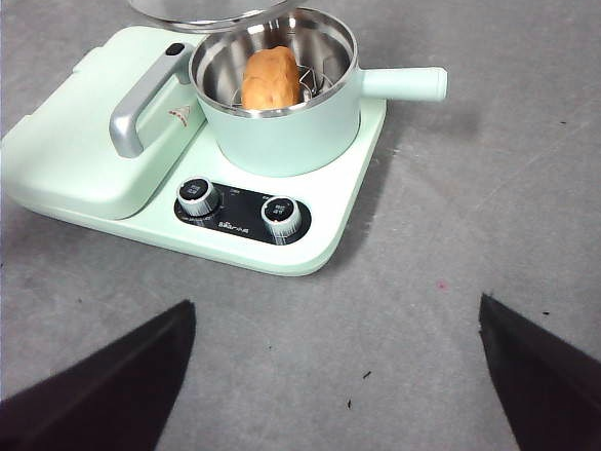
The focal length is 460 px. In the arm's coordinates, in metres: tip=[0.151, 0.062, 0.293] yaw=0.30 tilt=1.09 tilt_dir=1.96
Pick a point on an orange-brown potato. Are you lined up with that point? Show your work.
Orange-brown potato: at (271, 77)
Spot straight below the gripper: below the picture
Error right in the picture ~ -0.079 m
Error up in the picture ~ 0.294 m
Picture right, in the arm's axes = (cos(yaw), sin(yaw)) = (cos(0.30), sin(0.30)) = (0.955, 0.296)
Picture up, in the arm's axes = (-sin(yaw), cos(yaw)) = (-0.296, 0.955)
Move = error right * picture right + error up * picture up = -0.079 * (0.955, 0.296) + 0.294 * (-0.296, 0.955) = (-0.162, 0.257) m
Goal = tip + move = (0.151, 0.062) + (-0.162, 0.257) = (-0.011, 0.319) m
Distance to move = sqrt((-0.162)**2 + 0.257**2) = 0.304 m
Lined up (within 0.02 m)? 0.304 >= 0.02, so no
